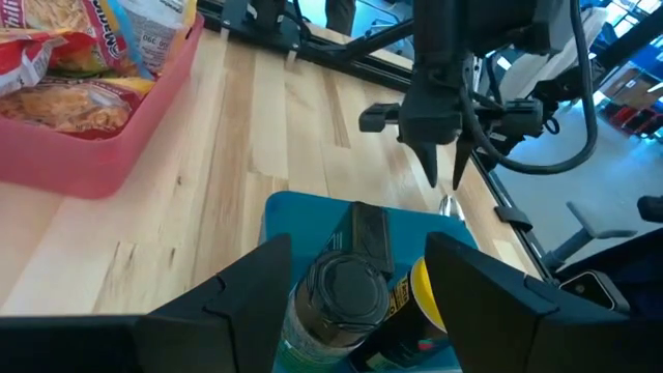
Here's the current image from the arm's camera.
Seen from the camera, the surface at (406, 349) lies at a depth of 0.201 m.
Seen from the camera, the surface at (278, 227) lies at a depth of 0.251 m.
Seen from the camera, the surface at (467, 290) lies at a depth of 0.081 m.
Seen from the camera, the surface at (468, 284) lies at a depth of 0.081 m.
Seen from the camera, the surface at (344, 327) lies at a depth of 0.149 m.
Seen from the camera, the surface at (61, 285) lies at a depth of 0.209 m.
